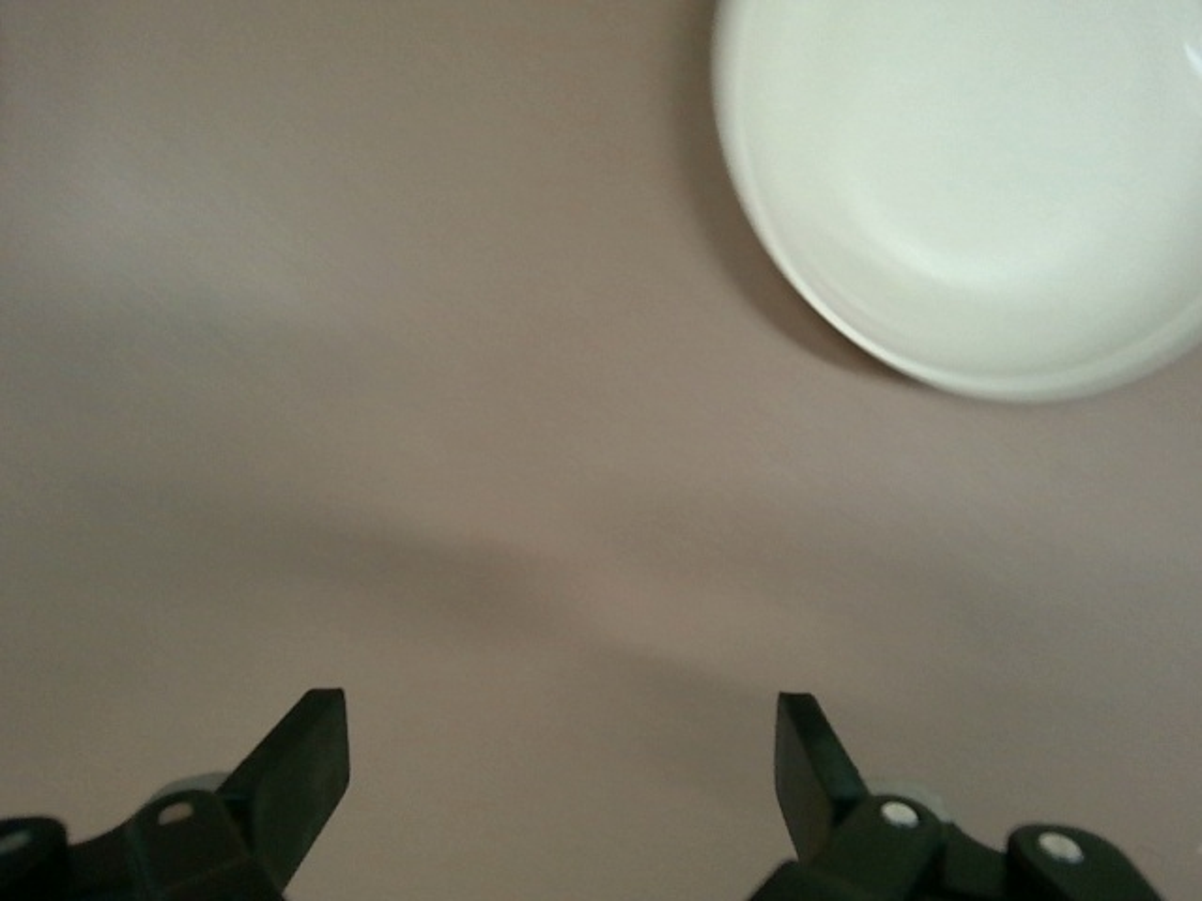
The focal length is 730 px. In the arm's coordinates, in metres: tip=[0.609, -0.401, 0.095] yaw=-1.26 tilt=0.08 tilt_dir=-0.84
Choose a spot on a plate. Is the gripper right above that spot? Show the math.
Plate: at (966, 173)
Going straight down, the gripper lands at: (558, 616)
Error right in the image ~ 0.146 m
Error up in the image ~ 0.155 m
Image right, in the arm's axes = (cos(yaw), sin(yaw)) = (cos(-1.26), sin(-1.26)) = (0.306, -0.952)
Image up, in the arm's axes = (-sin(yaw), cos(yaw)) = (0.952, 0.306)
Move = error right * image right + error up * image up = 0.146 * (0.306, -0.952) + 0.155 * (0.952, 0.306) = (0.192, -0.092) m
New position = tip + move = (0.609, -0.401) + (0.192, -0.092) = (0.801, -0.493) m
Length of the move = sqrt(0.192**2 + (-0.092)**2) = 0.213 m
Lined up (within 0.02 m)? 0.213 >= 0.02, so no
